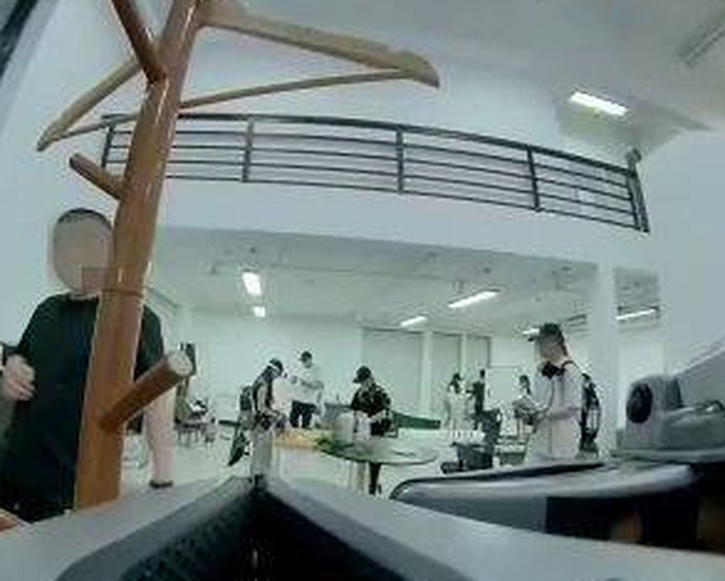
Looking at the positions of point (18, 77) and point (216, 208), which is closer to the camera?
point (18, 77)

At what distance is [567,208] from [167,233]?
15.839 feet

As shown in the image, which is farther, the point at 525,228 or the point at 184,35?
the point at 525,228

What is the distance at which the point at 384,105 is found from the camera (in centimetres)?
441.9

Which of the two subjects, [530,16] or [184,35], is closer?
[184,35]

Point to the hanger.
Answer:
(258, 67)

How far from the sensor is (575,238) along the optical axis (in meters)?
4.432

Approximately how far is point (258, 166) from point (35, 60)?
244.3 centimetres

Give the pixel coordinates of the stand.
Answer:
[134,263]

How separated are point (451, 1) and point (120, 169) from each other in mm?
4499

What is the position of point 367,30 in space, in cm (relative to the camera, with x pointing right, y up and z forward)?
(22.6, 340.8, 447.4)

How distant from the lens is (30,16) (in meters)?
2.145

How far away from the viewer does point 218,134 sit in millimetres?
3768

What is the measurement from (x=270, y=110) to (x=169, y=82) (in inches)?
168.79

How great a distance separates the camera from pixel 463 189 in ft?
14.205

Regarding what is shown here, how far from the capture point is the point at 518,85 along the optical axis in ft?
16.404

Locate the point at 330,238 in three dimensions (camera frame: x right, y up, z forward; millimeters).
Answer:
(-319, 537, 3849)

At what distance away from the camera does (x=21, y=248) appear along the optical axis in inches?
91.26

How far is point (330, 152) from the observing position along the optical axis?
4056mm
